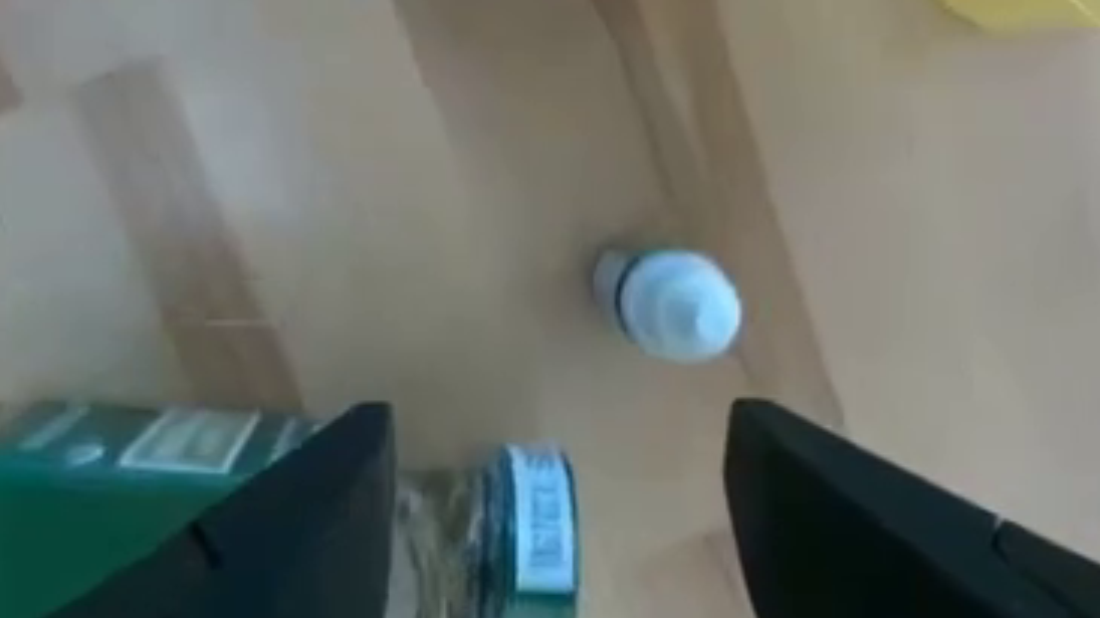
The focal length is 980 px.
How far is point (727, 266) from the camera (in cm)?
19.5
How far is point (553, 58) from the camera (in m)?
0.186
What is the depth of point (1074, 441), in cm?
20.6
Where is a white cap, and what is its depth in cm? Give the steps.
Position in the image: (679, 302)
Opposite edges: (678, 251), (678, 360)
Size in the image = 360 - 251 = 109 px
True size ~ 1.8 cm
Depth = focal length * true size / size in the image = 980 * 1.8 / 109 = 16.2 cm
